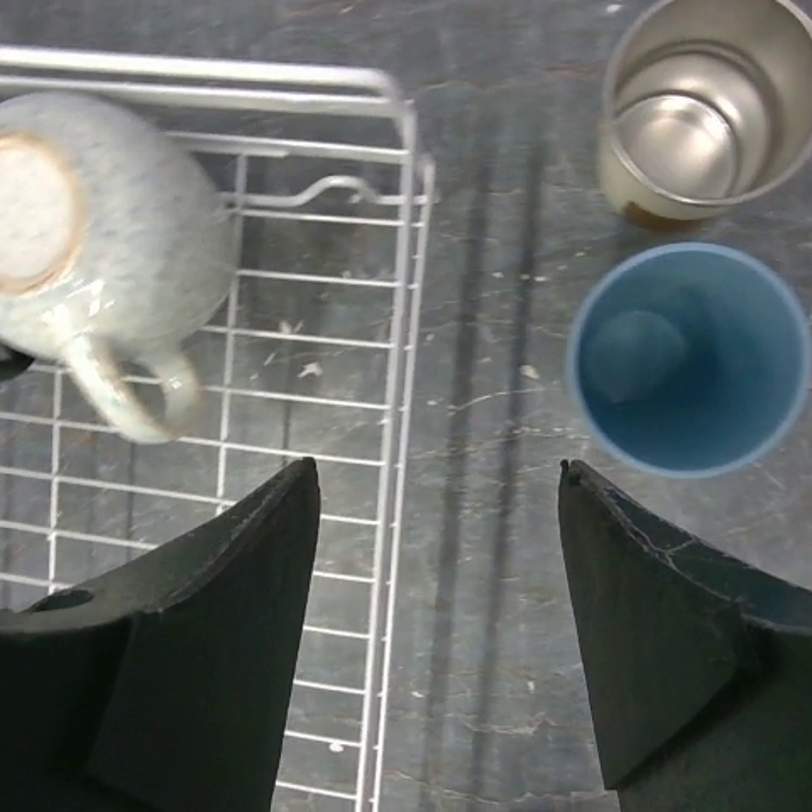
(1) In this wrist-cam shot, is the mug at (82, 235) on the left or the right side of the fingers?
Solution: left
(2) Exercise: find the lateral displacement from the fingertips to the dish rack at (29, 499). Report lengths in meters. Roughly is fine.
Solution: left: 0.23 m
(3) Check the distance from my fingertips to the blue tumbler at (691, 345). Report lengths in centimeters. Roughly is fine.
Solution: about 20 cm
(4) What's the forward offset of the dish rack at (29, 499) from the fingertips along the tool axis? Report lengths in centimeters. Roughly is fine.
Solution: about 11 cm
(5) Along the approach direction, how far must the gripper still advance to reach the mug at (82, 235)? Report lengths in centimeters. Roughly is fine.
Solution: about 10 cm
